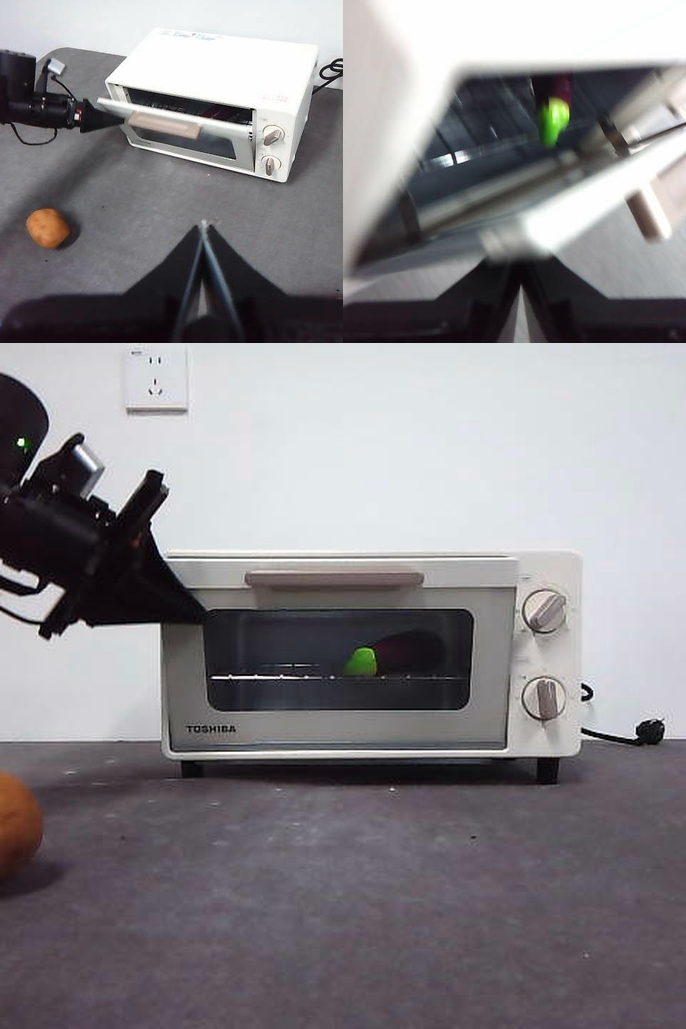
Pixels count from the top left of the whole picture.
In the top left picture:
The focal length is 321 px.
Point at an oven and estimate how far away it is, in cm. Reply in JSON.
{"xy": [213, 68], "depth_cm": 60.1}
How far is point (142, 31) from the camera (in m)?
0.94
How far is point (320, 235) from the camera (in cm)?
58.5
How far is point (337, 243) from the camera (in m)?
0.57
